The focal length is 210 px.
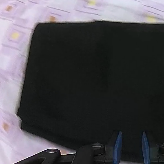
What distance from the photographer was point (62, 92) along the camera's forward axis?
0.235m

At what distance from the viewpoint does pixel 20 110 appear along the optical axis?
0.807 ft

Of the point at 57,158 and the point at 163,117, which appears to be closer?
the point at 57,158

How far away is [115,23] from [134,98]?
92 mm

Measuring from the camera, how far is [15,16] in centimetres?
30.6

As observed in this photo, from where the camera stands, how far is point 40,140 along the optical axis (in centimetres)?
23.8

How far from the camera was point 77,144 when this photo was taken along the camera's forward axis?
0.721 feet

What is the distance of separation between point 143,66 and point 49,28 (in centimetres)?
12.7

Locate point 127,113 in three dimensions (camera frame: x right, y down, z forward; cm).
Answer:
(4.8, 3.3, 21.4)

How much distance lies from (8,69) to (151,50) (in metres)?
0.189

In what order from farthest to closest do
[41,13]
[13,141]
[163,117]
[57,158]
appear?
[41,13]
[13,141]
[163,117]
[57,158]

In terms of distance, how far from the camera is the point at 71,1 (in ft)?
0.960

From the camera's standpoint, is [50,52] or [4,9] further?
[4,9]

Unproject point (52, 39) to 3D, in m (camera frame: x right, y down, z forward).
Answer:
(-0.037, -0.052, 0.251)

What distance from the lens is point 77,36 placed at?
24.5 cm

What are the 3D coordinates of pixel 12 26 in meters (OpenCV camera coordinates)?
(-0.111, -0.083, 0.300)

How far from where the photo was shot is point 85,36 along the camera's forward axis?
0.796ft

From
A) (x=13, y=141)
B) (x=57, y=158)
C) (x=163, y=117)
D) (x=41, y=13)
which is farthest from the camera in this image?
(x=41, y=13)

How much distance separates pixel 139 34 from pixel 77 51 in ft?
0.244

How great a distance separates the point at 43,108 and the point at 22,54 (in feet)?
0.291

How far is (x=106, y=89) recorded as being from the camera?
0.225 m

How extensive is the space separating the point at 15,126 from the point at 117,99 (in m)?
0.133

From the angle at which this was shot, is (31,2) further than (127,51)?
Yes
